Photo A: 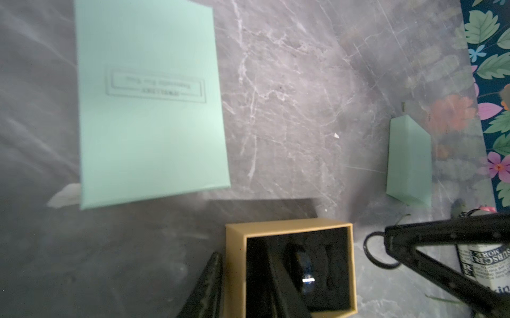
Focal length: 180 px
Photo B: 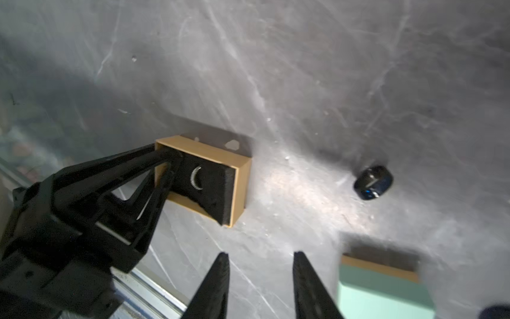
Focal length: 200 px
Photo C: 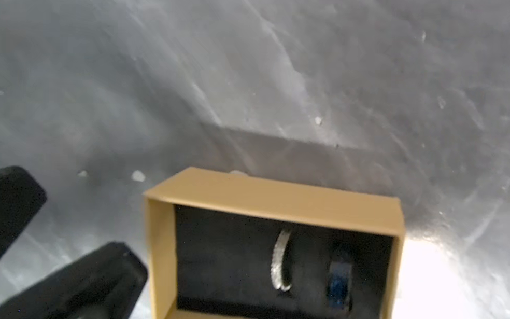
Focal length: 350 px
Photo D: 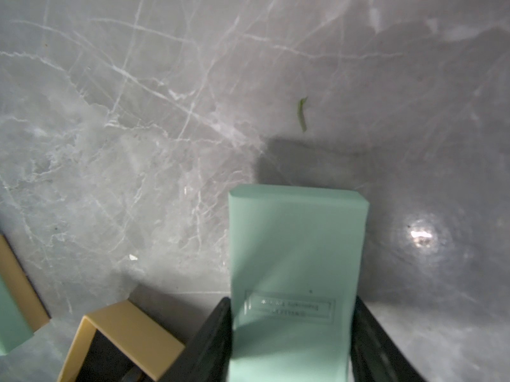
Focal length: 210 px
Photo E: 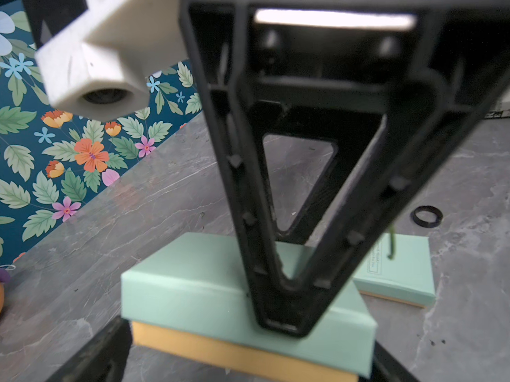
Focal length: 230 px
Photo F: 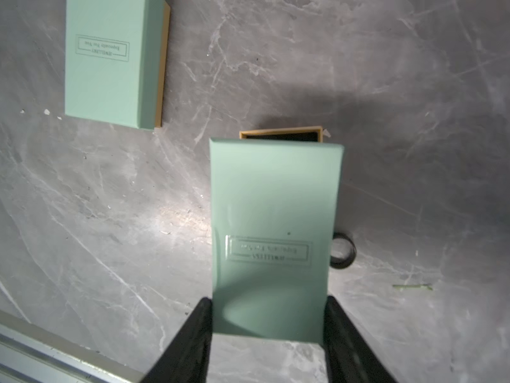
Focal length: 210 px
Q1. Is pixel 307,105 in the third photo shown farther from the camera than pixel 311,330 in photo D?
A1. Yes.

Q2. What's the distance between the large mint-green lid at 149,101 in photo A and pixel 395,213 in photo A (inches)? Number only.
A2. 8.8

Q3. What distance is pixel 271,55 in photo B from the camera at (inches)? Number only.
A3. 5.4

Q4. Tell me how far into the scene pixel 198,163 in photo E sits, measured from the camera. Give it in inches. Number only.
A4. 18.9

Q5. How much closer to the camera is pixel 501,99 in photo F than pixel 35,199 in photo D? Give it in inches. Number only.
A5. 1.8

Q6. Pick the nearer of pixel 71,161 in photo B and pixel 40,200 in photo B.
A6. pixel 40,200 in photo B

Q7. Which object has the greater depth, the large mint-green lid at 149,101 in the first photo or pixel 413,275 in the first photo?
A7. pixel 413,275 in the first photo

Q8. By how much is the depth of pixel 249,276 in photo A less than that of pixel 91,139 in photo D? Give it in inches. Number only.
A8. 1.9

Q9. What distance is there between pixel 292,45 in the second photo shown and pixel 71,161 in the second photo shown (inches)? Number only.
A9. 11.9

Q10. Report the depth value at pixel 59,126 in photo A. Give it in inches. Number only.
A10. 3.0

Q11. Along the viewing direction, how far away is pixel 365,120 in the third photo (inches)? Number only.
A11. 4.4

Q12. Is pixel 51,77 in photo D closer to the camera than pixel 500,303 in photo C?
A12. No.

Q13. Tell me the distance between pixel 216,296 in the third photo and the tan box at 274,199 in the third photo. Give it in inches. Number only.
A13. 2.0

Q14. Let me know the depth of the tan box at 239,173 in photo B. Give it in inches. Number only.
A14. 5.9

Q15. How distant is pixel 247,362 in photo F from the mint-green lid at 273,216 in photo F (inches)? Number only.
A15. 6.2

